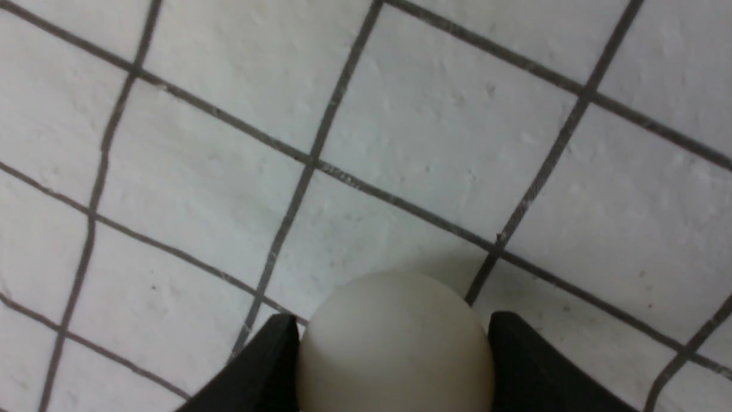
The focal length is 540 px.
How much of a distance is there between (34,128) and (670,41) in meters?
0.143

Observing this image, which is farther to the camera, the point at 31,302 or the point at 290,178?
the point at 31,302

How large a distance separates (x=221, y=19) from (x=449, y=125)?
0.180ft

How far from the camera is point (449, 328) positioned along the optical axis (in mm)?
99

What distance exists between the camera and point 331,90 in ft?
0.388

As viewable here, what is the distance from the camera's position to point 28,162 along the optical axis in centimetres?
13.6

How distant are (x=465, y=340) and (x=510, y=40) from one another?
0.060m

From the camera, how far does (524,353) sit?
0.307 feet

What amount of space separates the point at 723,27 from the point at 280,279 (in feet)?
0.350

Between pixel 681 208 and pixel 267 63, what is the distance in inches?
3.65

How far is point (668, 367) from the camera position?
11.9 centimetres

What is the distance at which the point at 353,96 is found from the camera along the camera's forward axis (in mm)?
118

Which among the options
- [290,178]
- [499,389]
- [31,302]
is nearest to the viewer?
[499,389]

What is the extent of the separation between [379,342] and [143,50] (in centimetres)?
8.4

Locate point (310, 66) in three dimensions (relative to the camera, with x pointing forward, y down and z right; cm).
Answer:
(11.8, -3.0, -1.2)

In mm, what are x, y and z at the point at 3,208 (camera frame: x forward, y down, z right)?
(141, 1, -93)

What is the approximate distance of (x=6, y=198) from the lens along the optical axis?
0.140 metres

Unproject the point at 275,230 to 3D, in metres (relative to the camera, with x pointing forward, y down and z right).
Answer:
(0.128, 0.006, -0.021)

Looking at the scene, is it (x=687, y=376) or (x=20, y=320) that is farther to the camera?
(x=20, y=320)

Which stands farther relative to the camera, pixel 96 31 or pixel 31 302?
pixel 31 302

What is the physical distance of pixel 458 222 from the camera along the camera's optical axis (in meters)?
0.120

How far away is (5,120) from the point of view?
135 mm

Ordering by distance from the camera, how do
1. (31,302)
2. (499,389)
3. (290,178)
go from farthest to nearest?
(31,302)
(290,178)
(499,389)
